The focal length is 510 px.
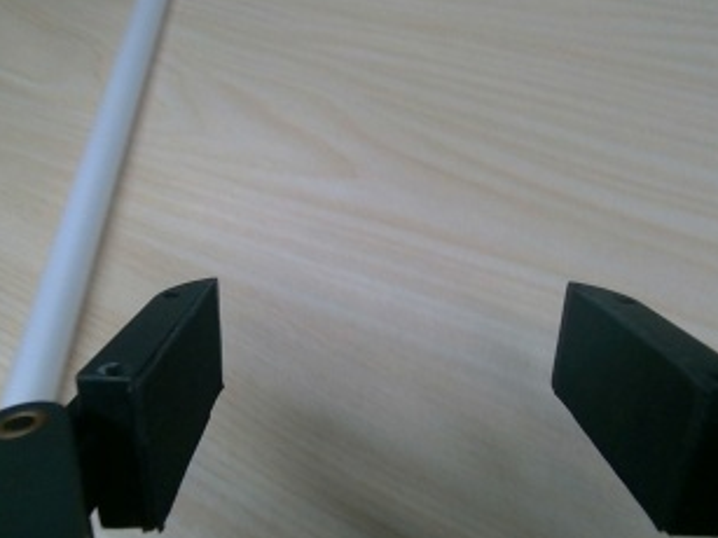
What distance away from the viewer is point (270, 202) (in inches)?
6.25

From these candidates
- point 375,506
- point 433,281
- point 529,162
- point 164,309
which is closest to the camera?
point 164,309

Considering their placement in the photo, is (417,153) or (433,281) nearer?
(433,281)

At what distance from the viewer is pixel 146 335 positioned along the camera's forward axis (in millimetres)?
72

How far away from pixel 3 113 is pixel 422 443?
0.603 ft

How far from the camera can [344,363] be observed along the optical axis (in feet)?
0.432

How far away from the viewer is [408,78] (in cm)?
18.8

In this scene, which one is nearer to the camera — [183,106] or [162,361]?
[162,361]

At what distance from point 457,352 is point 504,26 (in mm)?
141

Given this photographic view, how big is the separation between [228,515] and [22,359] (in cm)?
6.7

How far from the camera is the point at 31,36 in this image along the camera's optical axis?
0.664ft

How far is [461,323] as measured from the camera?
0.138 metres

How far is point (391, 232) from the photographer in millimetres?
153

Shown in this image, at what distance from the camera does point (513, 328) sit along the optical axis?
0.452 ft

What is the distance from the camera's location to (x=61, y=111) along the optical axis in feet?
0.589

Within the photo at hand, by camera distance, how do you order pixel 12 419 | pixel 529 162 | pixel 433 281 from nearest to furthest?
pixel 12 419
pixel 433 281
pixel 529 162

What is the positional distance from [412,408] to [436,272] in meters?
0.040

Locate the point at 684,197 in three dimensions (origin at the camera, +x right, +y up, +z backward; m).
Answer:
(0.100, 0.022, -0.160)

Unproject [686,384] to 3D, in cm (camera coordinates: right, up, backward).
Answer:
(4.2, -1.5, -6.6)

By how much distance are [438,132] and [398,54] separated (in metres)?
0.043

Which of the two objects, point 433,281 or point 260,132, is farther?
point 260,132

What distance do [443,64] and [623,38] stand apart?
7.2 centimetres

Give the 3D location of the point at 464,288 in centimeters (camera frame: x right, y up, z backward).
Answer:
(2.9, -0.6, -14.4)
